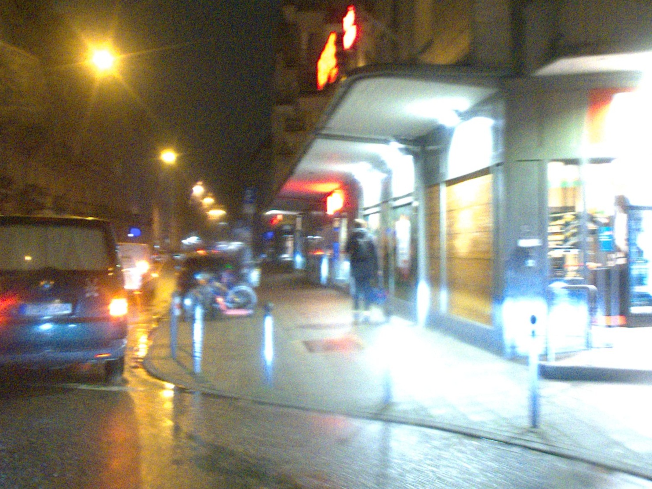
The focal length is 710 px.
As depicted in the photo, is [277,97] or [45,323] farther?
[277,97]

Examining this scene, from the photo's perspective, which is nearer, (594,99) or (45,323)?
(45,323)

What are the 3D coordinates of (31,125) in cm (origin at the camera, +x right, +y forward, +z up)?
(-1758, 4354, 679)

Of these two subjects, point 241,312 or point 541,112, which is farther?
point 241,312

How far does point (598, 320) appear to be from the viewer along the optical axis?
8.93 meters

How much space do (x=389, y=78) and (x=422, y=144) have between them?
4.15m

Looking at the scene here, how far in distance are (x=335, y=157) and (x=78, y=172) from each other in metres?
45.3

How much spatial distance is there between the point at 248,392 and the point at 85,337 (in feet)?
6.18

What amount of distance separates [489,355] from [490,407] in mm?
2725

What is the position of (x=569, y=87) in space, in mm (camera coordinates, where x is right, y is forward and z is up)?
(3054, 8778, 1876)

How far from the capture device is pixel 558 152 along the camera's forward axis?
884 cm

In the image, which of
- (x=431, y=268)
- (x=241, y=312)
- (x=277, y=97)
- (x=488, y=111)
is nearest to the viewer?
(x=488, y=111)

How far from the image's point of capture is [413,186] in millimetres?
13709

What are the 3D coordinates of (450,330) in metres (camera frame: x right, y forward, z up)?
(2.06, 11.68, -1.35)

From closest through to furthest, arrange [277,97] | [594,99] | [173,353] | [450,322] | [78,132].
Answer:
[594,99] < [173,353] < [450,322] < [277,97] < [78,132]

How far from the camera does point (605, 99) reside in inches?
343

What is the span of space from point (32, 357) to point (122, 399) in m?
1.03

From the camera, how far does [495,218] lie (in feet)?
31.6

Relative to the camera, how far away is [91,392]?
8.13 meters

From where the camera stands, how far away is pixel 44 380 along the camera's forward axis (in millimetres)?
7875

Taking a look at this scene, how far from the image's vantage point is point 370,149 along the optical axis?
15.2m

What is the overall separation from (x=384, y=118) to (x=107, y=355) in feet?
18.8

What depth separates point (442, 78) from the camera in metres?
9.05
